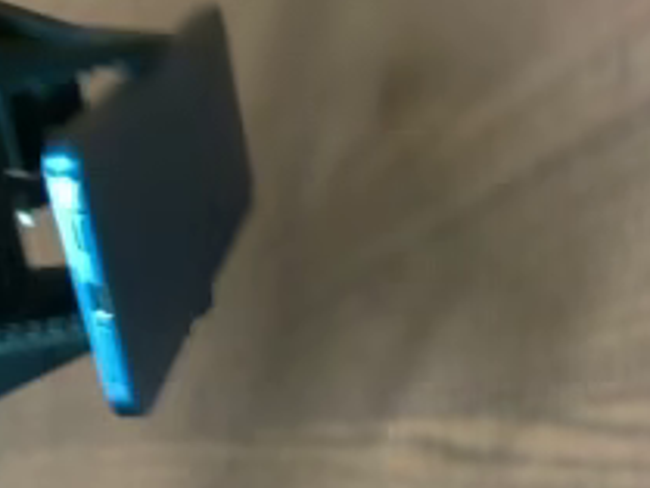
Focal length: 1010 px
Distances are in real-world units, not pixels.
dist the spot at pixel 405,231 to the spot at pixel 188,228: 126 millimeters
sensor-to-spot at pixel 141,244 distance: 263 millimeters
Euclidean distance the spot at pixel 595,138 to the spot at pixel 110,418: 433 millimeters
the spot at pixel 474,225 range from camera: 373 millimeters
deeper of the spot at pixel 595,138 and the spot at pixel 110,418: the spot at pixel 110,418
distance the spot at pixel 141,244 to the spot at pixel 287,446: 227 millimeters
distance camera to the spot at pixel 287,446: 467 millimeters
